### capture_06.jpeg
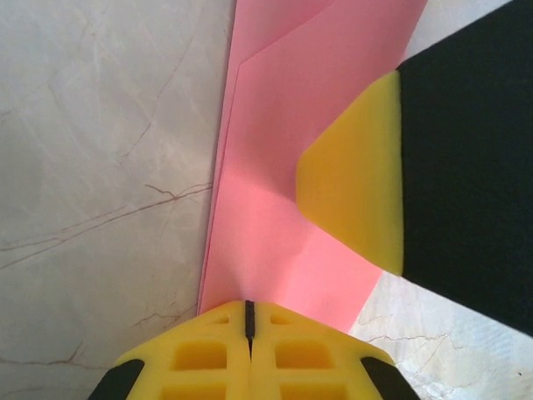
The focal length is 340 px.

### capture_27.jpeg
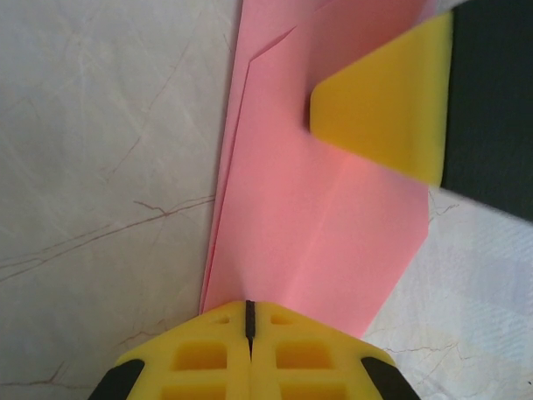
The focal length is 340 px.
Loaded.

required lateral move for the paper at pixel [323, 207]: right
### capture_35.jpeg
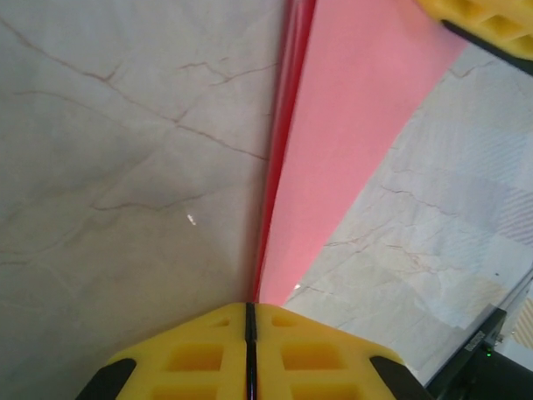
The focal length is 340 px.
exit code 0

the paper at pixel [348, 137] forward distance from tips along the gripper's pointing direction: 3.2 centimetres
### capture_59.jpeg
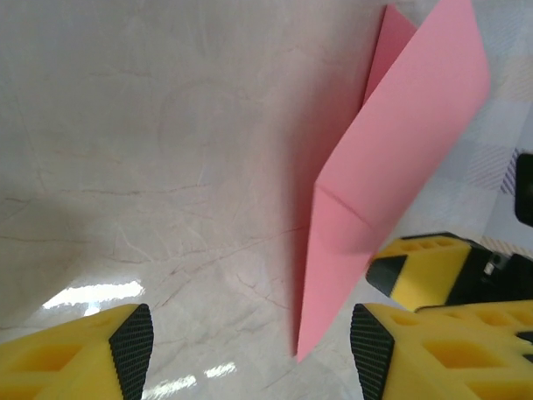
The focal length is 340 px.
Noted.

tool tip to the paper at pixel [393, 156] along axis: 12.5 centimetres
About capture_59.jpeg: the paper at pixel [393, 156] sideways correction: 8.7 centimetres to the right
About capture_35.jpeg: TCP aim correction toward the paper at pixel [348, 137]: 3.0 centimetres to the right, 4.1 centimetres up
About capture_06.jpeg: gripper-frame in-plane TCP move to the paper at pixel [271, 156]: 0.6 centimetres to the right, 3.8 centimetres up
